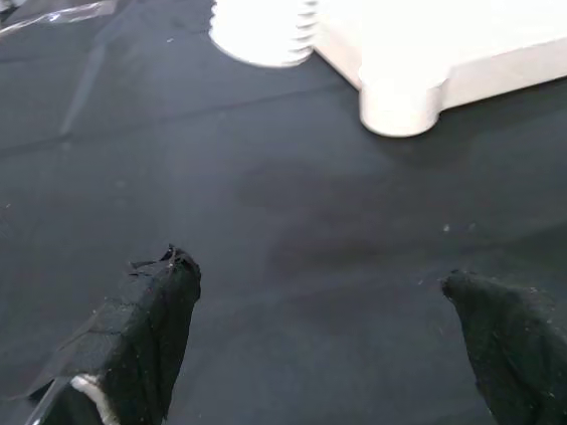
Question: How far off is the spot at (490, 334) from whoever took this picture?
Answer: 0.082 m

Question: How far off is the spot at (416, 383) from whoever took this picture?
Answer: 0.171 m

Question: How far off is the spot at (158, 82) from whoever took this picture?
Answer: 0.422 m

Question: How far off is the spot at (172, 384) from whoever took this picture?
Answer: 0.082 m

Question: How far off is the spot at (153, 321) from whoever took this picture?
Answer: 0.074 m

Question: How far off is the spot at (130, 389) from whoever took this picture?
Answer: 0.066 m

